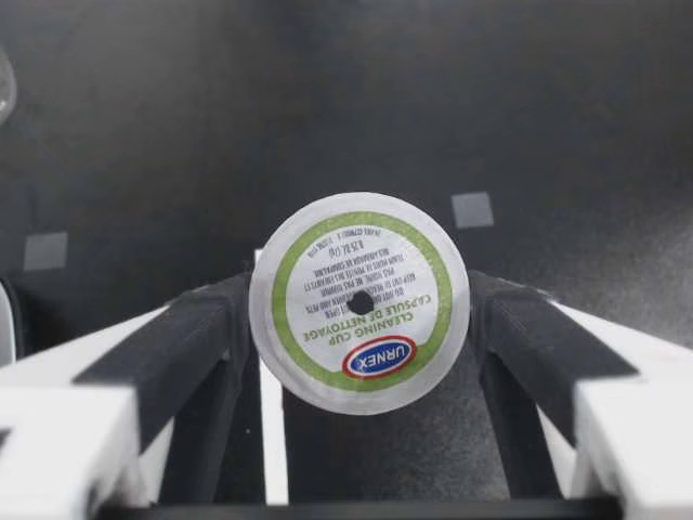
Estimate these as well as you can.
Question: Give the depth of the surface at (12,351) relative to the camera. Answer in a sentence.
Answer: That's 28.6 centimetres.

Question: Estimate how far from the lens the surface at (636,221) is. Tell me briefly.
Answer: 34.9 centimetres or so.

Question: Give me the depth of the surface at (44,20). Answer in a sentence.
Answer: I'd say 39.4 centimetres.

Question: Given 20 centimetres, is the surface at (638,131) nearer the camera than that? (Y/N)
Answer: N

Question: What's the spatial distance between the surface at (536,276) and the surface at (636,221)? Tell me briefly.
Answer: Just about 6.0 centimetres.

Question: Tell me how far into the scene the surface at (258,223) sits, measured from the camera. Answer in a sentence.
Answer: I'd say 34.9 centimetres.

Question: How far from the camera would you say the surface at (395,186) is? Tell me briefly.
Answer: Around 35.6 centimetres.

